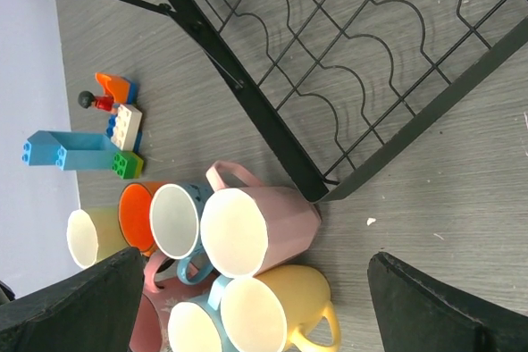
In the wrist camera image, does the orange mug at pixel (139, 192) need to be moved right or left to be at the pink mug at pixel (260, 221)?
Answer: right
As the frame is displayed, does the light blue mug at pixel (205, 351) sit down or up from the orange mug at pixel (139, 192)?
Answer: down
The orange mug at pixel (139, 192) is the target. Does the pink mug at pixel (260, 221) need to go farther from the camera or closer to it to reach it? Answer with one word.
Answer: farther
